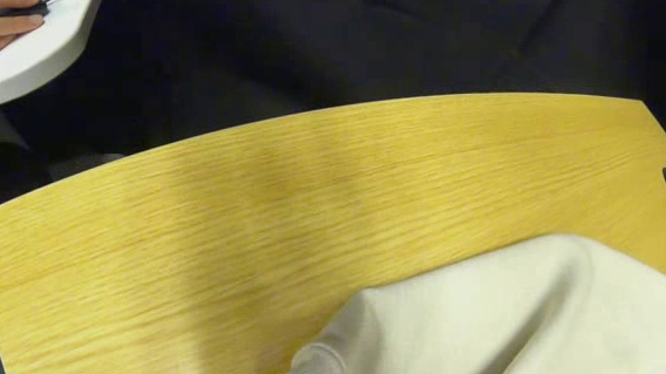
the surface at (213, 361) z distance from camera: 12.4 centimeters
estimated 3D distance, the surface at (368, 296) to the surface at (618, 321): 19.0 centimeters
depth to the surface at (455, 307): 15.9 centimeters
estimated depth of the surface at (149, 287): 13.3 centimeters
